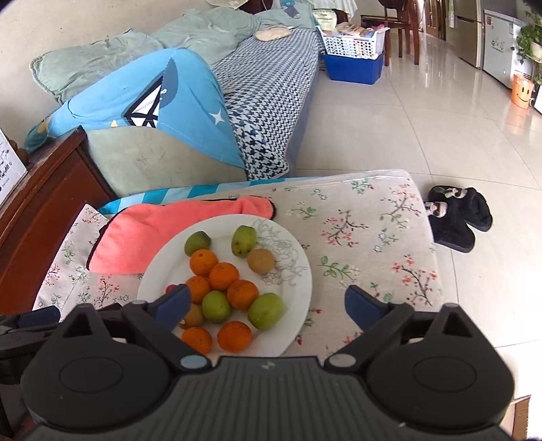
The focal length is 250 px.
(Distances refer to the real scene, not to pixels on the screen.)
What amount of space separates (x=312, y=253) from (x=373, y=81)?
1594 mm

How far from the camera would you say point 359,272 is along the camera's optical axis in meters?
0.257

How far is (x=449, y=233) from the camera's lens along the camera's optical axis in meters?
0.554

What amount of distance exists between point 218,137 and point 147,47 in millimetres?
803

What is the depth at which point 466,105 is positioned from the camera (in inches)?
41.87

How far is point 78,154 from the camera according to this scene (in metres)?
0.394

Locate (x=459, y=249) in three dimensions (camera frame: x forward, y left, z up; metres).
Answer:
(0.548, -0.530, -0.058)

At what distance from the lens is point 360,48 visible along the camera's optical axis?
1179mm

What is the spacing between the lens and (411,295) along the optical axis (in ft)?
0.731

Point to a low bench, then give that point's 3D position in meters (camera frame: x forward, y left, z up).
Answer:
[373,234], at (0.283, -0.126, -0.007)

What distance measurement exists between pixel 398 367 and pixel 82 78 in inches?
34.66

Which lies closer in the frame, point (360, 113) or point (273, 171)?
point (273, 171)

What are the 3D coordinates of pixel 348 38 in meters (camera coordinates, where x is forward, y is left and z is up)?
(1.159, -0.495, 1.154)

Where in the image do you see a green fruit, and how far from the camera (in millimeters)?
(266, 311), 219 millimeters

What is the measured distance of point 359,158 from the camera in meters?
0.892

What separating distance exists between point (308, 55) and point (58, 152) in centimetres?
119.4

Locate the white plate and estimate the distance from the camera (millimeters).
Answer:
(298,282), 251 millimeters

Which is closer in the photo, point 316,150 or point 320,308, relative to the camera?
point 320,308

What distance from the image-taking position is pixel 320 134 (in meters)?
1.057
